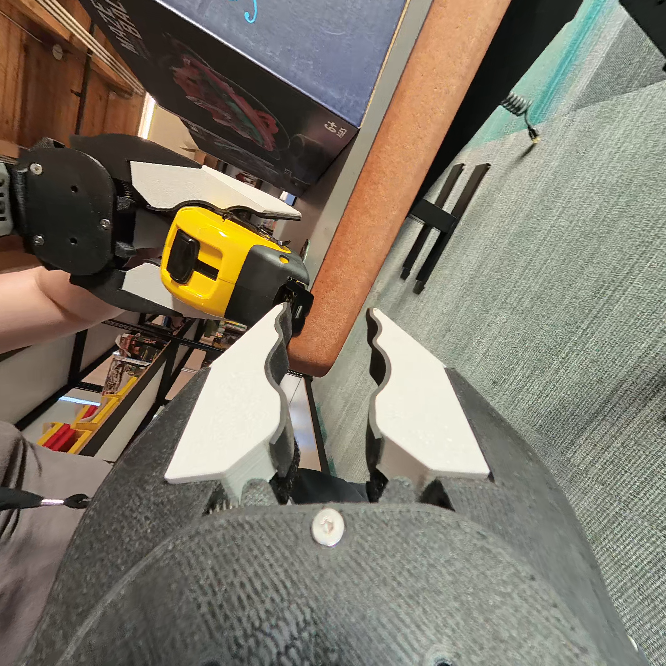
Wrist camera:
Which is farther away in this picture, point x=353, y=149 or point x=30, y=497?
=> point x=30, y=497
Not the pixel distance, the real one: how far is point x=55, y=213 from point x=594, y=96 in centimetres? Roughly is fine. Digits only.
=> 138
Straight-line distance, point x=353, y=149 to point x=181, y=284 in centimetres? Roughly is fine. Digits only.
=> 13
